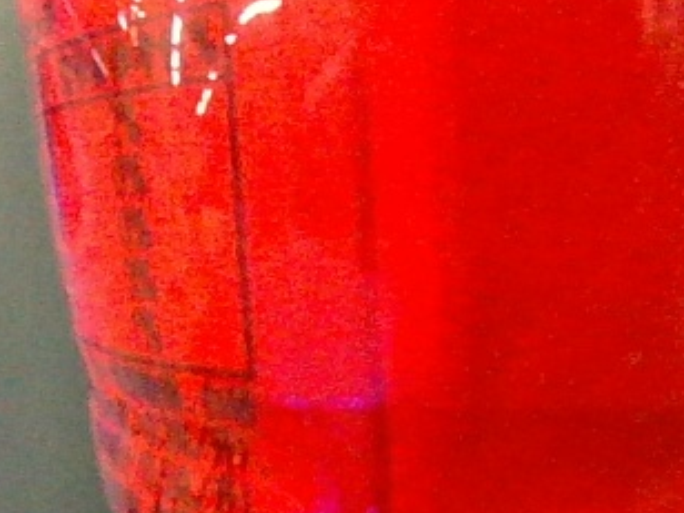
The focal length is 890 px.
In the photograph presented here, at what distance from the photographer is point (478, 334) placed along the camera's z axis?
84 millimetres

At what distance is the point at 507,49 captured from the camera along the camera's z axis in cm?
8.5

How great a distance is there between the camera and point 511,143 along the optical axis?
0.09 metres

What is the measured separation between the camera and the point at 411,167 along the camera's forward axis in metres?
0.09
